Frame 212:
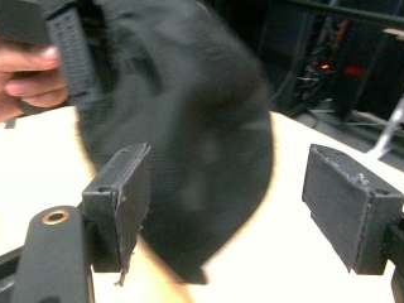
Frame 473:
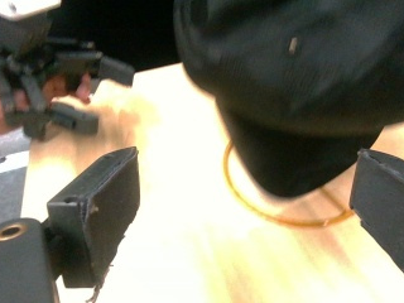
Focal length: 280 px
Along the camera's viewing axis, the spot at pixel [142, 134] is 36.4 cm out.
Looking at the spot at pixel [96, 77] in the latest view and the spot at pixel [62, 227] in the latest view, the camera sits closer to the spot at pixel [62, 227] in the latest view.
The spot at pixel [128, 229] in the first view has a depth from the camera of 7.6 cm.
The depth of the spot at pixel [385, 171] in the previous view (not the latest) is 52.9 cm.
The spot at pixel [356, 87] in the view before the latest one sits 161.6 cm from the camera.
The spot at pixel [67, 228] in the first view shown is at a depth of 6.0 cm.
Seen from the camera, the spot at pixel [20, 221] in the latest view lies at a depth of 6.5 cm.
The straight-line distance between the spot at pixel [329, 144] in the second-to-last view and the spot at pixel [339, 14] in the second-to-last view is 76.3 cm.
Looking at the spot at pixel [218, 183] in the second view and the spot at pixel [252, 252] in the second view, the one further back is the spot at pixel [218, 183] in the second view.
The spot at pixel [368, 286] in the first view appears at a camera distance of 32.8 cm.
